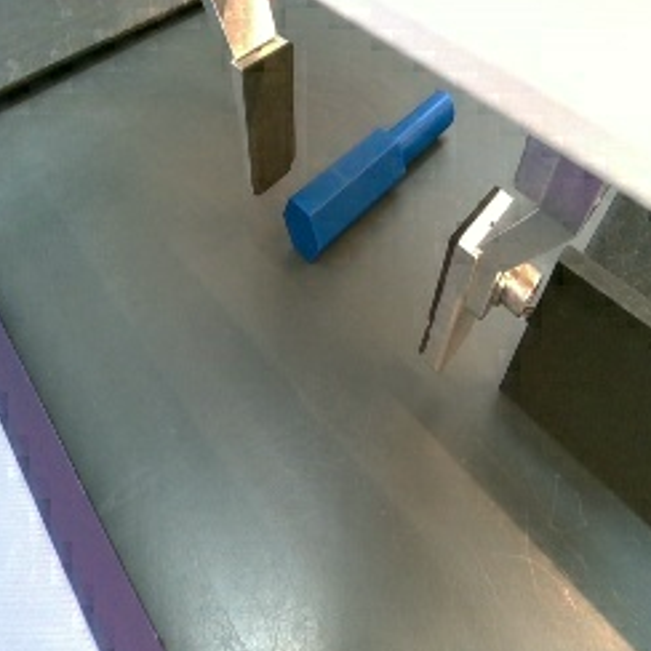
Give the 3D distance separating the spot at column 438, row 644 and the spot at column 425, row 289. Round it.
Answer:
~10 centimeters
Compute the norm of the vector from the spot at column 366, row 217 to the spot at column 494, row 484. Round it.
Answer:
~10 centimeters
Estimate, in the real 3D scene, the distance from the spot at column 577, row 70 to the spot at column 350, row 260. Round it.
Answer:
~12 centimeters
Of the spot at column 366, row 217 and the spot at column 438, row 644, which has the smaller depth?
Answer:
the spot at column 438, row 644
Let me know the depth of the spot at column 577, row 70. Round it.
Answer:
~6 centimeters
